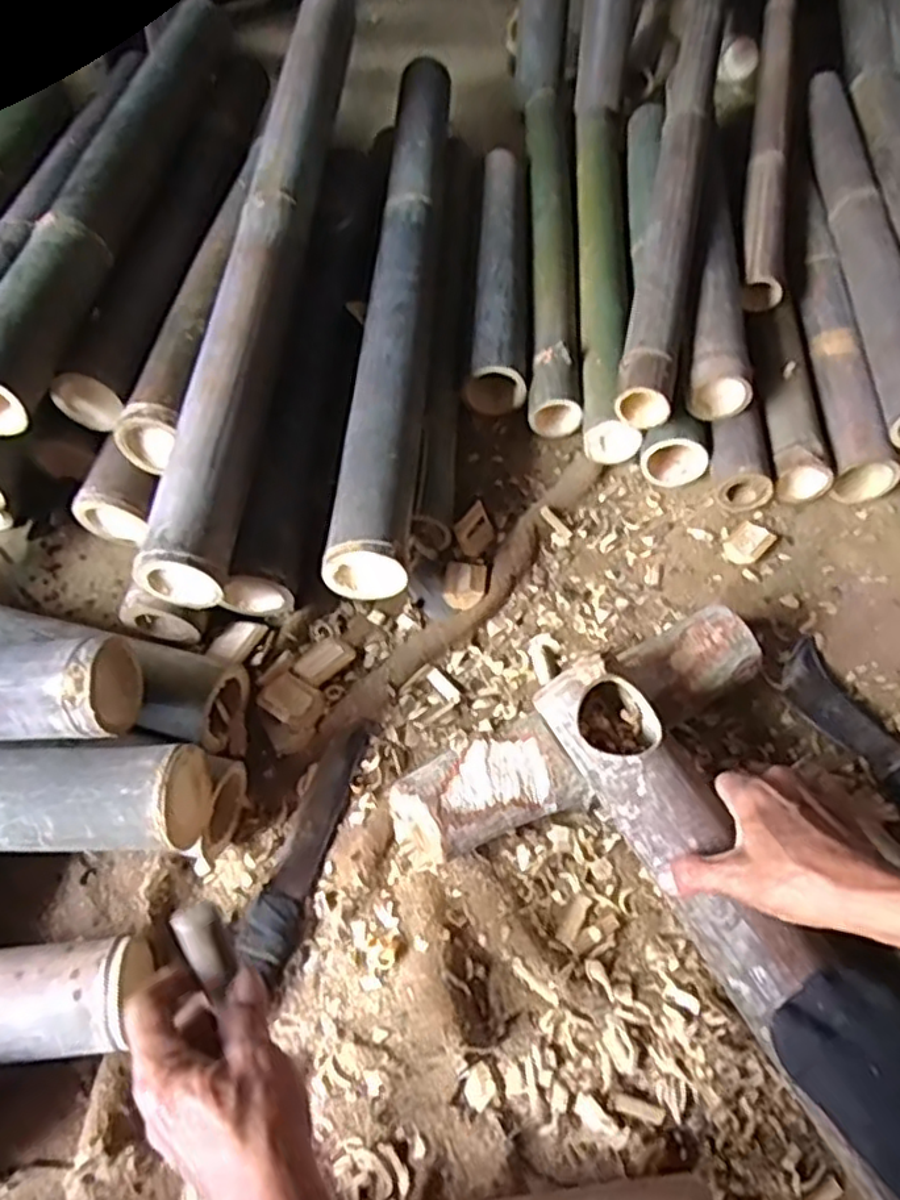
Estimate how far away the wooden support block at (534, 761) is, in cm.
65.1
